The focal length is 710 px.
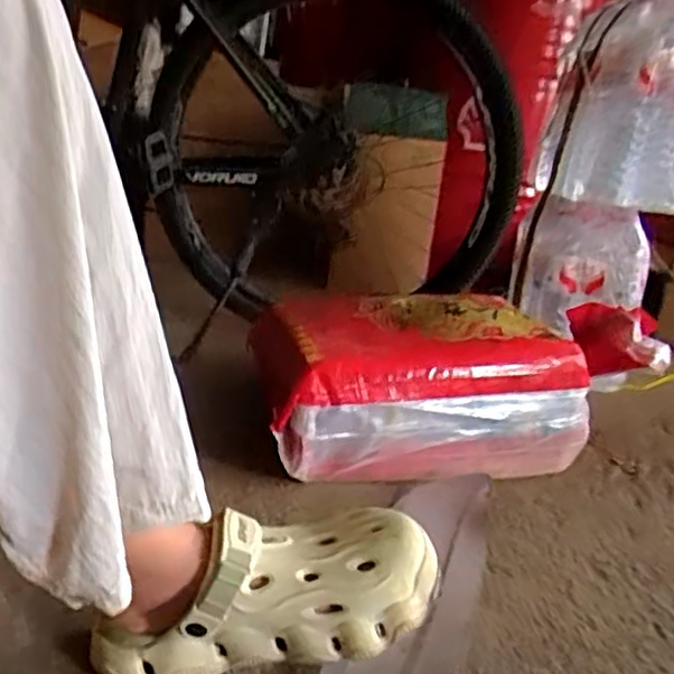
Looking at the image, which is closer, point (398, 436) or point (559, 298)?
point (398, 436)

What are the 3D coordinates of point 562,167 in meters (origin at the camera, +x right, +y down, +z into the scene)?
(0.368, -0.276, 1.215)

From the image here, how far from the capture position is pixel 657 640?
660 mm

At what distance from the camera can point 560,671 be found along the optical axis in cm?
60.4

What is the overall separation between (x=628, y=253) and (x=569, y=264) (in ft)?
0.330

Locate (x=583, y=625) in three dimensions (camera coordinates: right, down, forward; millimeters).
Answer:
(230, 269, 666)

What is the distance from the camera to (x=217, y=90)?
118.8 centimetres

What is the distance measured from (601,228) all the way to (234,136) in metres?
0.632

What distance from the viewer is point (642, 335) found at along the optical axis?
0.973 meters

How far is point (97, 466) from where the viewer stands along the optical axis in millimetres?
357

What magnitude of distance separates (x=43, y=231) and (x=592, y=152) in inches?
40.66

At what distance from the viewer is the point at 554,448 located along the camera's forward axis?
3.151 ft

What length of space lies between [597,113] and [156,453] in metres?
1.008

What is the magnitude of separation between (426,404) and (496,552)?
0.612ft

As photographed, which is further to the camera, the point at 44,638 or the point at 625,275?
the point at 625,275

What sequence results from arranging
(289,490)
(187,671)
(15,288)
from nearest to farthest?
(15,288)
(187,671)
(289,490)

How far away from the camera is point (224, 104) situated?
46.89 inches

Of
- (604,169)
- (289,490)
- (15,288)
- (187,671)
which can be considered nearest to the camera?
(15,288)

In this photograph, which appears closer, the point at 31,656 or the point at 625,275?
the point at 31,656

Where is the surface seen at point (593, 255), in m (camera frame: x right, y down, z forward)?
(0.438, -0.137, 1.262)

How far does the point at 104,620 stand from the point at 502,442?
564mm

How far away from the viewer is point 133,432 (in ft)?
1.220

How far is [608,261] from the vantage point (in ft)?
4.157
